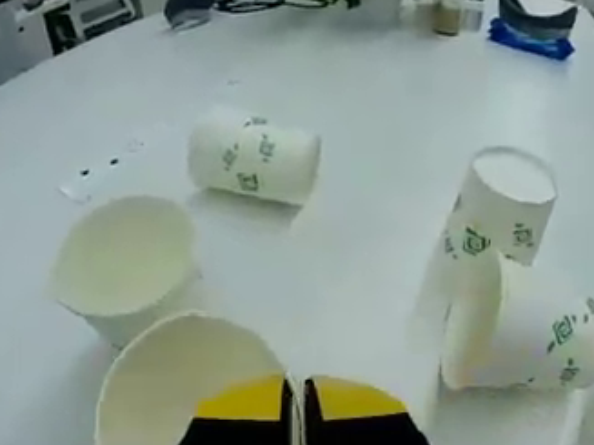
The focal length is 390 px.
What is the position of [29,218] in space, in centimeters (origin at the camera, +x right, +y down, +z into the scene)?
(-25.7, 0.1, 30.6)

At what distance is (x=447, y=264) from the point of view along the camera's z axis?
228mm

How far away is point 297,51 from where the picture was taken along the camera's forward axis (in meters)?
0.575

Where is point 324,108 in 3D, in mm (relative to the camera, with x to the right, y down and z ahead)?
(31, -130, 423)

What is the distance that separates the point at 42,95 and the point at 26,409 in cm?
58.5

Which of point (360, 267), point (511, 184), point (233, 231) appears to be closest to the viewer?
point (511, 184)

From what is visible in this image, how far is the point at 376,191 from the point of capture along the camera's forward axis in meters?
0.311

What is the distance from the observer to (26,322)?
8.80 inches

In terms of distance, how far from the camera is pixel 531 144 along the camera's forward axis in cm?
35.6

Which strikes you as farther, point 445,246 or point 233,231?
point 233,231

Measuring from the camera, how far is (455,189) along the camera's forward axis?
1.010 ft

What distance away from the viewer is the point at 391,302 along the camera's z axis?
0.233m

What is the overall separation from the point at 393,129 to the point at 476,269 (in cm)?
22.7

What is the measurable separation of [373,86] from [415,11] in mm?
392

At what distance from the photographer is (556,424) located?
0.158 meters

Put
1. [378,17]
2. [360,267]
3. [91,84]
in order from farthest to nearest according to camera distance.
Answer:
[378,17]
[91,84]
[360,267]

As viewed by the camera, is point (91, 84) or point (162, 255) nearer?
point (162, 255)

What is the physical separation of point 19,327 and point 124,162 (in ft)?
0.663

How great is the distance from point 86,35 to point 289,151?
2.848 meters

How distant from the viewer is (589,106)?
427mm

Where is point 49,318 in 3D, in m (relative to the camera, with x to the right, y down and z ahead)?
(-0.175, 0.072, 0.228)

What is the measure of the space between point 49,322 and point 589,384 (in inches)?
13.31

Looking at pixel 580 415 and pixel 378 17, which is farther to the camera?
pixel 378 17
